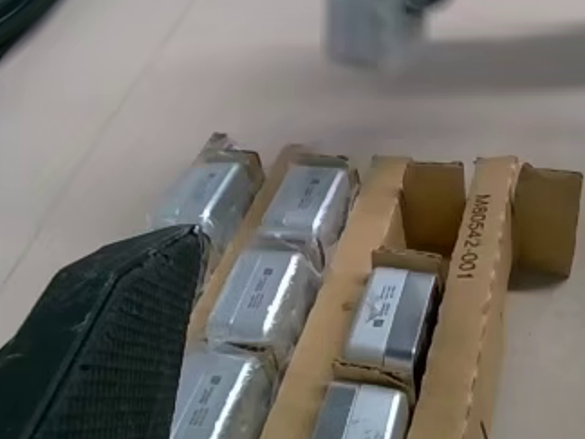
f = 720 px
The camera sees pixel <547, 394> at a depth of 23.1 centimetres.
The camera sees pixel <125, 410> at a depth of 7.7 centimetres.
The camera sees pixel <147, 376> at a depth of 8.3 centimetres.
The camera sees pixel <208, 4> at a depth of 52.3 centimetres.
